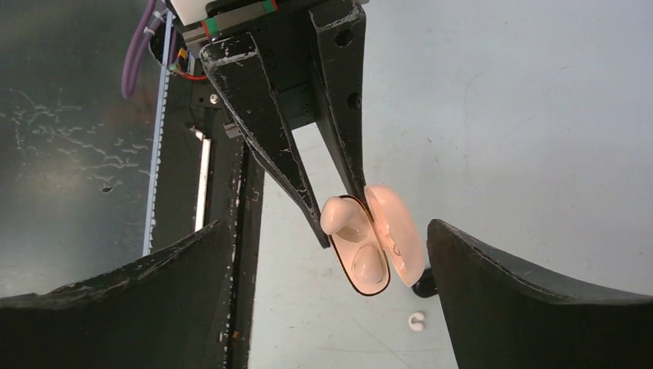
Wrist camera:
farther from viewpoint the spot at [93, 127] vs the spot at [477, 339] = spot at [93, 127]
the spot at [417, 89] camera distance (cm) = 51.7
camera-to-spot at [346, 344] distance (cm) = 49.2
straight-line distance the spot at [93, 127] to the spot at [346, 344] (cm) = 48.5
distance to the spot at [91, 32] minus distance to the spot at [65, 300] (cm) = 41.3
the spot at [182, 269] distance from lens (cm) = 10.0
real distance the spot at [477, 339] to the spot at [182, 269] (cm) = 9.1
